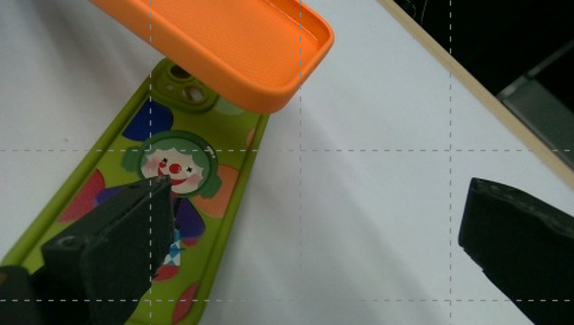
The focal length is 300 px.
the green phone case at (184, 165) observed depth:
152 millimetres
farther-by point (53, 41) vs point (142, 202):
108 millimetres
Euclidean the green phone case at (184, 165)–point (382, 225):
127 millimetres
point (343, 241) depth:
174 millimetres
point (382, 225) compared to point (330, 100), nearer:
Point (382, 225)
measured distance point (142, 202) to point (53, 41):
173 millimetres
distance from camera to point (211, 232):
140 millimetres
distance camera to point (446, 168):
245 millimetres
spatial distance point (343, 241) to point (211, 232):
78 millimetres
